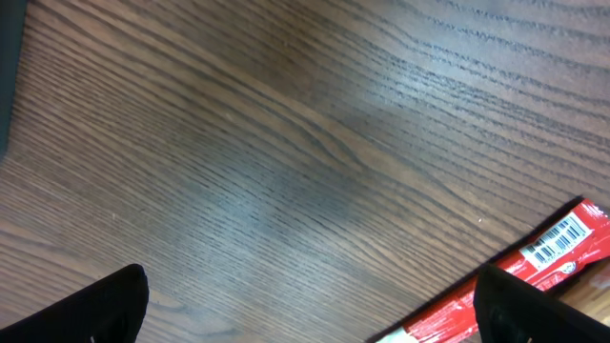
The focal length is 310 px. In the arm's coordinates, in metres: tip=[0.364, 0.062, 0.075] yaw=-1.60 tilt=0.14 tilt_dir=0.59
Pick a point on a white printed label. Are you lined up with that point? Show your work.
White printed label: pixel (568, 232)
Where the gripper would land: (316, 183)
Gap right in the image ~ 0.135 m
Gap up in the image ~ -0.020 m
Image right, in the arm's axes = (cos(yaw), sin(yaw)) = (cos(-1.60), sin(-1.60)) = (-0.029, -1.000)
Image up, in the arm's axes = (-sin(yaw), cos(yaw)) = (1.000, -0.029)
Move = gap right * image right + gap up * image up = 0.135 * (-0.029, -1.000) + (-0.020) * (1.000, -0.029) = (-0.024, -0.134) m
New position = tip + move = (0.364, 0.062) + (-0.024, -0.134) = (0.340, -0.072) m
Distance to move = sqrt((-0.024)**2 + (-0.134)**2) = 0.136 m
Lined up (within 0.02 m)? 0.136 >= 0.02, so no
